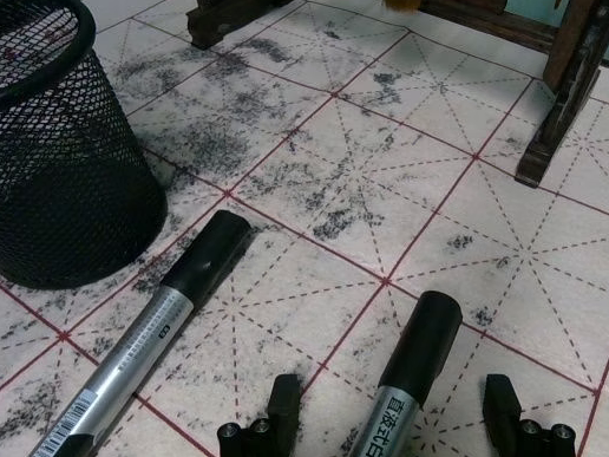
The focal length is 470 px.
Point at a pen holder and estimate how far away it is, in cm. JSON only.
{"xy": [61, 136], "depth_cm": 16.5}
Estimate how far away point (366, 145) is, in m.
0.270
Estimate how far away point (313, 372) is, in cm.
18.7
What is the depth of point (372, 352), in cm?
19.3
